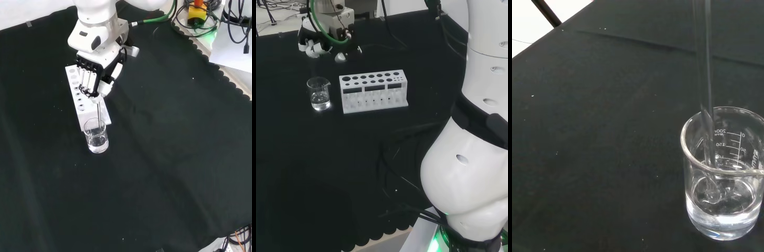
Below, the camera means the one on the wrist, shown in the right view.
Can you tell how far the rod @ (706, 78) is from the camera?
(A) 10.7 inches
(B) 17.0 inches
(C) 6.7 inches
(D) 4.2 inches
B
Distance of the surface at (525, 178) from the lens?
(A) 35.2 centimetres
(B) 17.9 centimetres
A
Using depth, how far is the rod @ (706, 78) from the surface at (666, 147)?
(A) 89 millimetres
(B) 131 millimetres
B
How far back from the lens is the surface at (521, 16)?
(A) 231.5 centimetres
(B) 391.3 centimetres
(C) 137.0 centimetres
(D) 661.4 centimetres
A
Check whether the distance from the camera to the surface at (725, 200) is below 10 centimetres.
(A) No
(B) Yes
A
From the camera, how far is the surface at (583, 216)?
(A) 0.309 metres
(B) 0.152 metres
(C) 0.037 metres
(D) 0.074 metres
A
